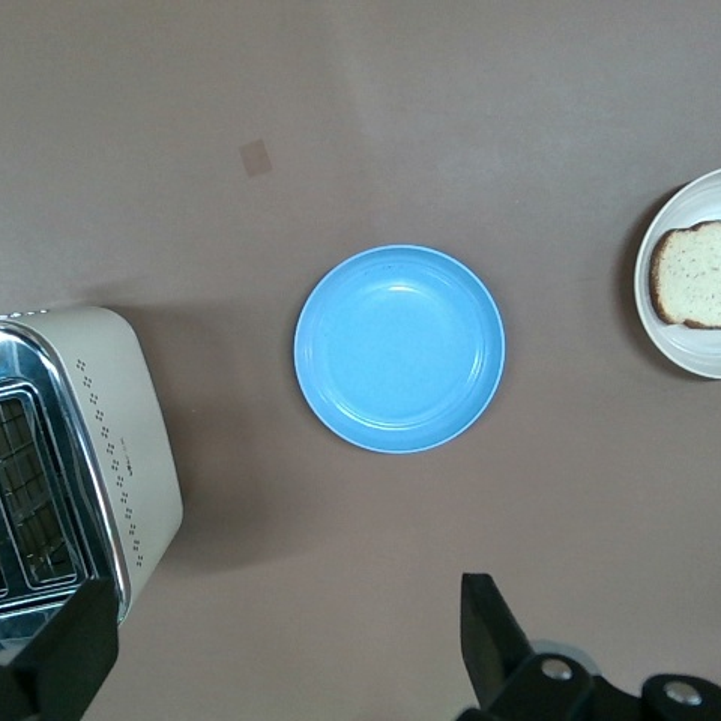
For the fingers to point right at the blue plate at x=400, y=338, the wrist-cam view says move up.
The straight-line distance between the gripper tips and the toaster at x=45, y=394 is 30.0 centimeters.
The depth of the blue plate at x=400, y=338 is 56.3 centimeters.
